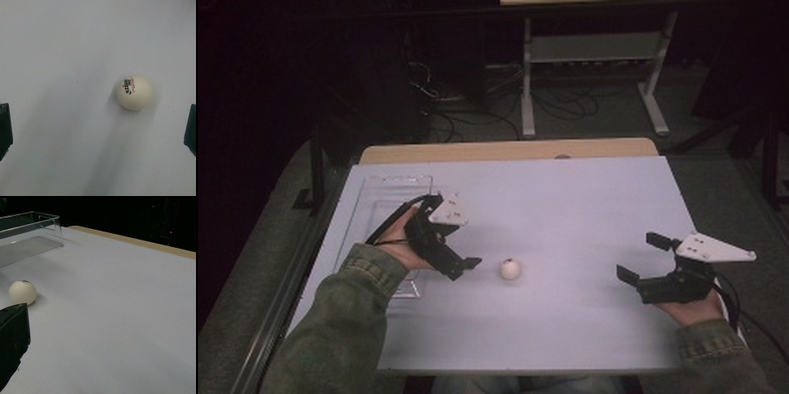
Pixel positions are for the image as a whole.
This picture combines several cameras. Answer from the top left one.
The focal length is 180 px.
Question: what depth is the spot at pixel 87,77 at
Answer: Its depth is about 252 mm.

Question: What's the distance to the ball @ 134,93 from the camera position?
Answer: 193 mm or so.

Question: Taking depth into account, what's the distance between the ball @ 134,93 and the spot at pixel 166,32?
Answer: Looks like 133 mm.

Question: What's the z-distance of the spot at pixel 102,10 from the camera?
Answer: That's 301 mm.

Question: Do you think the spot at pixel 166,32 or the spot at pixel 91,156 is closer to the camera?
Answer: The spot at pixel 91,156, I think.

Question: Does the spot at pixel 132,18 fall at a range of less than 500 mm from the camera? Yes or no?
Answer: Yes.

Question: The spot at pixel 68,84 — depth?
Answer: It's about 251 mm away.

